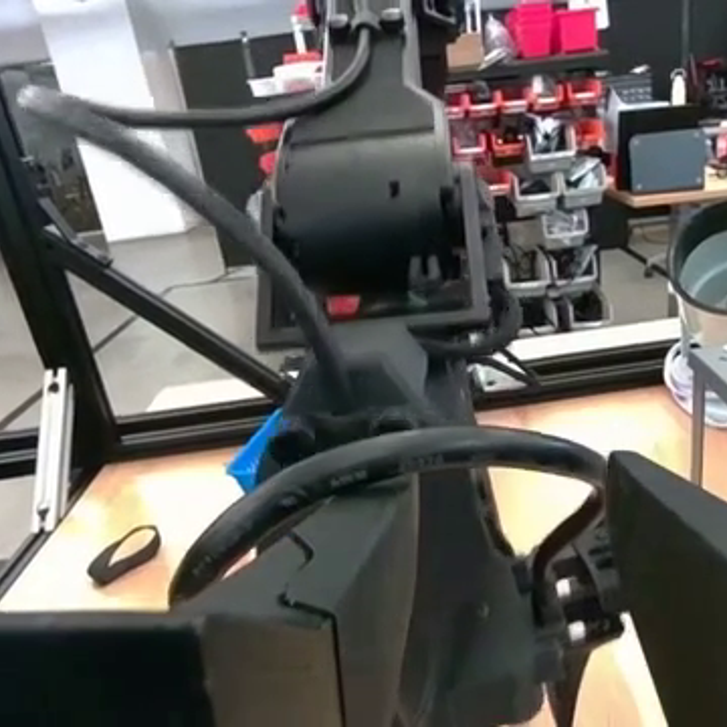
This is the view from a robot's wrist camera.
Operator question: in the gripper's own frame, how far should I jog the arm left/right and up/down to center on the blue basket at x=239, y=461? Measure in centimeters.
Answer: Left: 17.5 centimeters, down: 19.5 centimeters
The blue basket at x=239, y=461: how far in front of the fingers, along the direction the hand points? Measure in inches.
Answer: Roughly 14.1 inches
